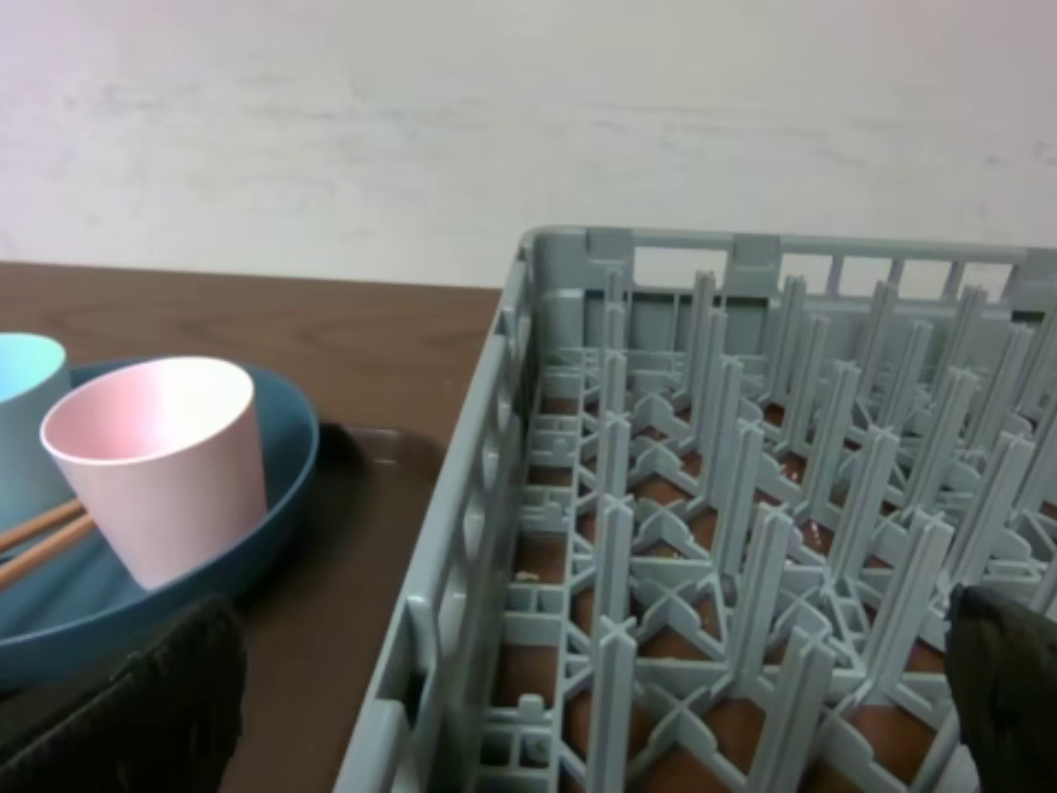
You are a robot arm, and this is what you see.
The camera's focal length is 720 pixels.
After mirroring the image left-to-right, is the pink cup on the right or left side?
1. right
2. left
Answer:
1
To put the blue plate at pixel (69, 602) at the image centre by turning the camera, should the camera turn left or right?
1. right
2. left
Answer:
2
